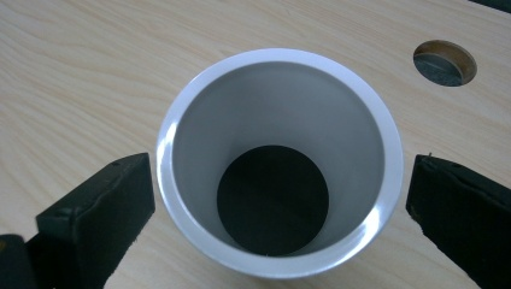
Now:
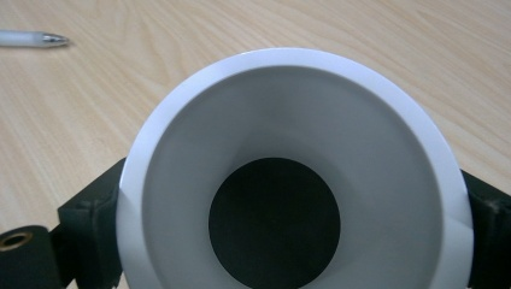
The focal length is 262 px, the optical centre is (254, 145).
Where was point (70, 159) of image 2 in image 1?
out of view
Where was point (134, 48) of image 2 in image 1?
out of view
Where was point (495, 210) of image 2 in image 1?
on the gripper
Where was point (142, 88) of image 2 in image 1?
out of view
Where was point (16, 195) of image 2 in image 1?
out of view
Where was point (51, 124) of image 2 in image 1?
out of view
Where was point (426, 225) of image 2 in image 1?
on the gripper
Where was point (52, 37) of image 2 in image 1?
out of view
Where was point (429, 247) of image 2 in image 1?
on the gripper
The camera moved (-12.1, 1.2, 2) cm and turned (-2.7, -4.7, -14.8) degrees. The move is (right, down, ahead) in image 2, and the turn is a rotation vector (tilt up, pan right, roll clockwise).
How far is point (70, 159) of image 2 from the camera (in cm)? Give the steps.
In image 1: out of view, so can't triangulate
Depth ≈ 17.0 cm
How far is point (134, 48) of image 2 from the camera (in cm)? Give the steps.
In image 1: out of view, so can't triangulate
Depth ≈ 20.2 cm
